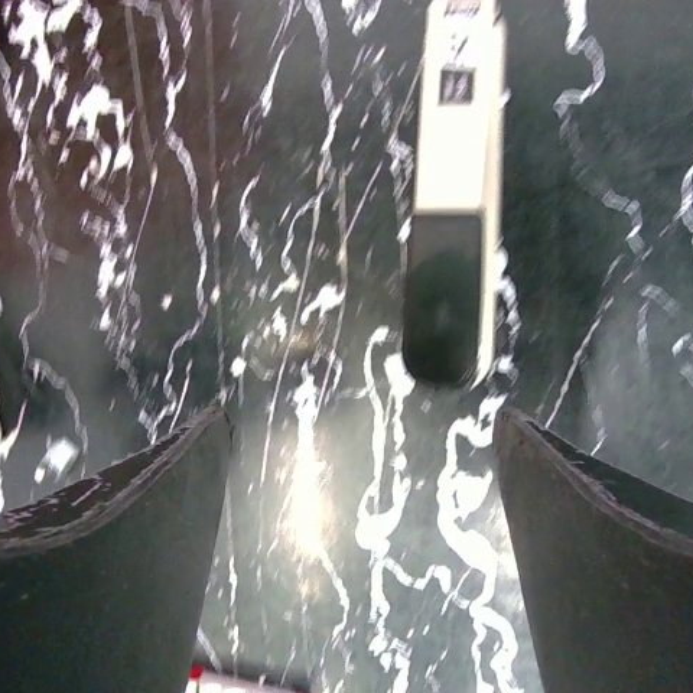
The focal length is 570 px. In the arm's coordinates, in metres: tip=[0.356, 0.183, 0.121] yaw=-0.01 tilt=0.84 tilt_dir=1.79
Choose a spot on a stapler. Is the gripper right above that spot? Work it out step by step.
Stapler: at (449, 280)
Spot straight below the gripper: (428, 381)
Gap right in the image ~ 0.017 m
Gap up in the image ~ 0.041 m
Image right, in the arm's axes = (cos(yaw), sin(yaw)) = (cos(-0.01), sin(-0.01)) = (1.000, -0.010)
Image up, in the arm's axes = (-sin(yaw), cos(yaw)) = (0.010, 1.000)
Move = gap right * image right + gap up * image up = 0.017 * (1.000, -0.010) + 0.041 * (0.010, 1.000) = (0.017, 0.041) m
Target = tip + move = (0.356, 0.183) + (0.017, 0.041) = (0.373, 0.224) m
Length of the move = sqrt(0.017**2 + 0.041**2) = 0.044 m
Lined up (within 0.02 m)? 0.044 >= 0.02, so no
